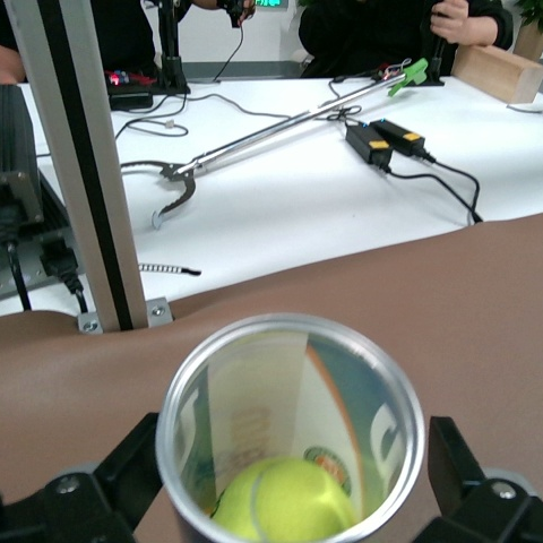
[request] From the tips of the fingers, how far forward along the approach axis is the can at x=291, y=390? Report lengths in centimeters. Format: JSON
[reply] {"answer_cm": 1.1}
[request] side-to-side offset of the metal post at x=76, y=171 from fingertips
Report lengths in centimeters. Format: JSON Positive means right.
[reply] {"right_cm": -15.6}
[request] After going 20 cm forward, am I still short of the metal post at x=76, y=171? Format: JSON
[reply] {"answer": false}
